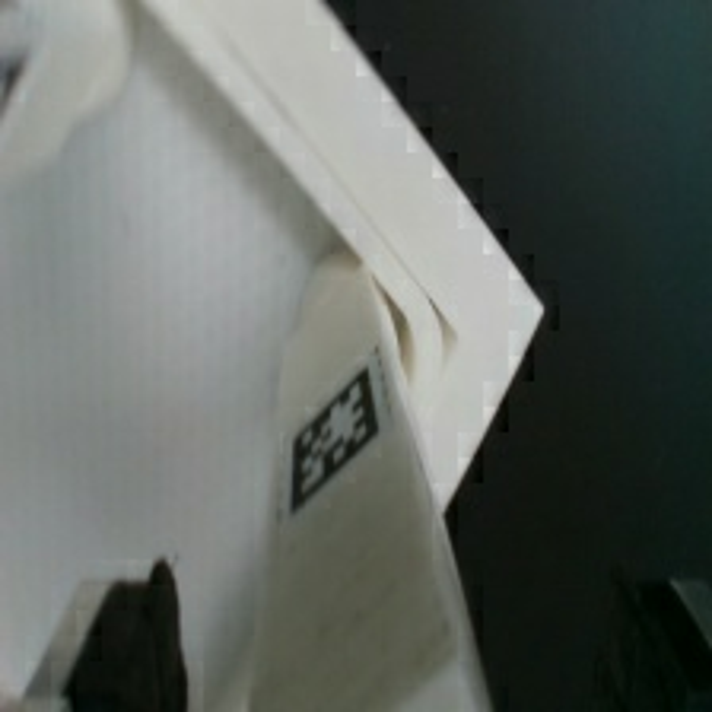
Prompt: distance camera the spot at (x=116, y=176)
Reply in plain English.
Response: Roughly 6.8in from the viewpoint.

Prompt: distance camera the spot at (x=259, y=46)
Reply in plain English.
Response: Roughly 5.7in from the viewpoint.

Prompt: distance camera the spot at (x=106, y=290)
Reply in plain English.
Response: Roughly 7.1in from the viewpoint.

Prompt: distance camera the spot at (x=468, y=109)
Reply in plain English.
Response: Roughly 7.1in from the viewpoint.

